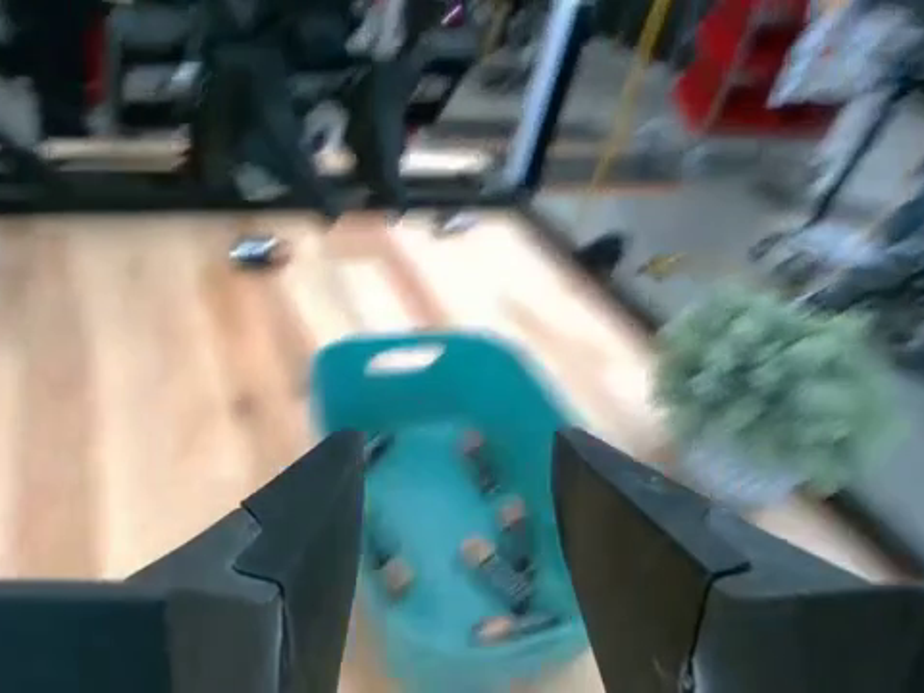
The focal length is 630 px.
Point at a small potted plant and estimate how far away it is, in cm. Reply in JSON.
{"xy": [774, 397], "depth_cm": 37.8}
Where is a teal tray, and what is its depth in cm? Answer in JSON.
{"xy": [418, 385], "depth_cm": 42.8}
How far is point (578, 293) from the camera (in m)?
0.657
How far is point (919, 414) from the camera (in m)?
2.207
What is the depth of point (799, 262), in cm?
288.8
